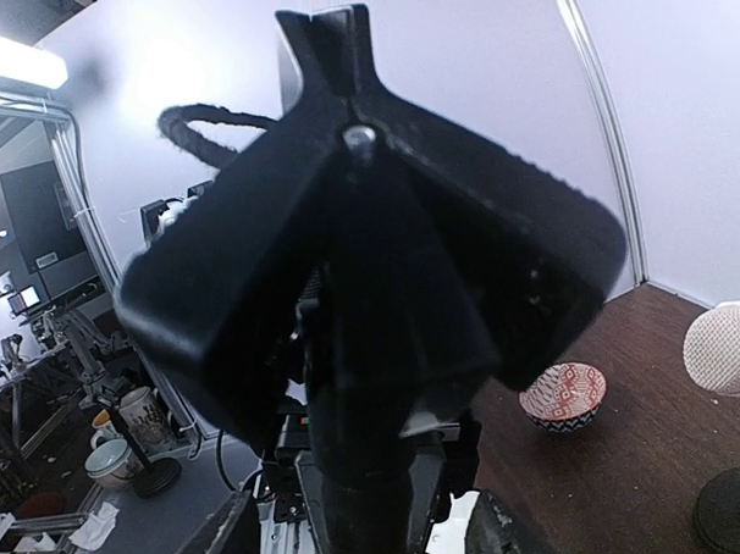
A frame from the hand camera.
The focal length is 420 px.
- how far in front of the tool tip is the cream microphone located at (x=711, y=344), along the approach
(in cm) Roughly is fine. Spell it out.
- Six centimetres
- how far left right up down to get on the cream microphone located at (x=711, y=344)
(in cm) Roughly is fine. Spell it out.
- Right by seventeen centimetres, up by zero centimetres
